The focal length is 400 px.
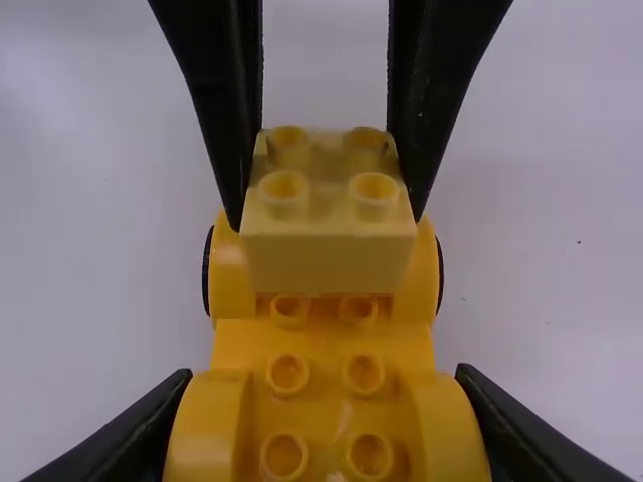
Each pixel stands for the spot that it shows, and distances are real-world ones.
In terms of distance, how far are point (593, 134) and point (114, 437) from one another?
215mm

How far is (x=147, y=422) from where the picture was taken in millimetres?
70

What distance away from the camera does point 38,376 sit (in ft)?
0.382

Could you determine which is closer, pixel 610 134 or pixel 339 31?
pixel 610 134

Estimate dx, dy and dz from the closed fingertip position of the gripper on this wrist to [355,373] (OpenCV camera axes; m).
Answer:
(0.007, -0.006, -0.007)

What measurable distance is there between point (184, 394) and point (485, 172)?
14.2 centimetres

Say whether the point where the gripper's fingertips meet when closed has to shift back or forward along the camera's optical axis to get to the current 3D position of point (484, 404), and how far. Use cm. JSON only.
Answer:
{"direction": "back", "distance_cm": 1.9}

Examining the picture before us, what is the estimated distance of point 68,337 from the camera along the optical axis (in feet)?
0.405

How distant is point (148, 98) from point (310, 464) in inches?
7.26

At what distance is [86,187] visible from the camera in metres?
0.159

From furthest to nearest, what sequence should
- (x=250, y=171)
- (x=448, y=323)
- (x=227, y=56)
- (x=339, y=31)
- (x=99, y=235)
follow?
1. (x=339, y=31)
2. (x=99, y=235)
3. (x=448, y=323)
4. (x=250, y=171)
5. (x=227, y=56)

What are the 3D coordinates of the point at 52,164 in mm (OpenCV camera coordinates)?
(-115, -35, 166)

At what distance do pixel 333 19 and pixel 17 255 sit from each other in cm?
20.3

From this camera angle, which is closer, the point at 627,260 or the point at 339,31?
the point at 627,260

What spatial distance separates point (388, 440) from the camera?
0.262 feet

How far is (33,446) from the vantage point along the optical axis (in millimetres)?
106

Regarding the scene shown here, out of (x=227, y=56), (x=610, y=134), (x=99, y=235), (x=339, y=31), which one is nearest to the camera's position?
(x=227, y=56)

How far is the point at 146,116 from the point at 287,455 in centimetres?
16.7

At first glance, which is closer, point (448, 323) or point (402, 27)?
point (402, 27)

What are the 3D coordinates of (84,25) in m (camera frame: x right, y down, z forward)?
(-0.141, -0.131, 0.231)

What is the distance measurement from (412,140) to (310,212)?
0.97 inches

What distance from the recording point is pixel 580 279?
13.6 cm

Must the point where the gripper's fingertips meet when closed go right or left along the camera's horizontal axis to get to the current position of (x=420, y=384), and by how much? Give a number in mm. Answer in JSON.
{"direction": "right", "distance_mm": 19}

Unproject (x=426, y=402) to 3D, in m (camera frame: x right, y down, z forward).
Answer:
(0.020, 0.030, 0.076)

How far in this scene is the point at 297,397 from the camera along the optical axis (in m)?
0.086

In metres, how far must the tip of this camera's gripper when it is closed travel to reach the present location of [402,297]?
0.029

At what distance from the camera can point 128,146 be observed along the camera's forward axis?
0.570 feet
